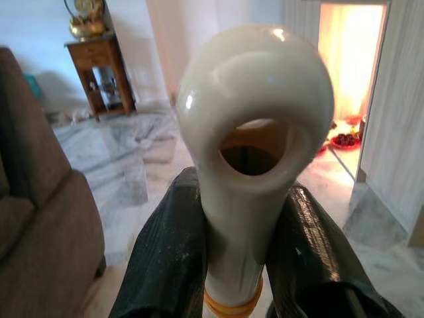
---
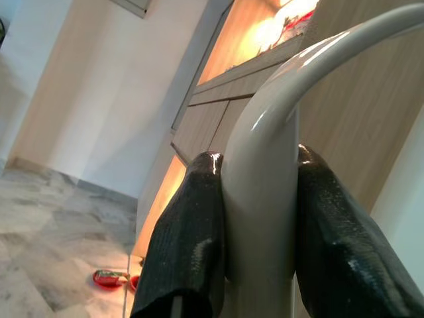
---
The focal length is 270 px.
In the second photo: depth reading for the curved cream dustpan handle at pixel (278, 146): 64 mm
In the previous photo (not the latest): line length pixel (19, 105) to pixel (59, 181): 245 mm
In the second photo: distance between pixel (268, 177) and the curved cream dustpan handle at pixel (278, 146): 8 mm
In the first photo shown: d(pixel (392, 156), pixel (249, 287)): 1058 mm
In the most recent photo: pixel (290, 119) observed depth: 64 mm
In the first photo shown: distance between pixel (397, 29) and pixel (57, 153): 1135 mm
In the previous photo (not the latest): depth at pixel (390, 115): 935 mm
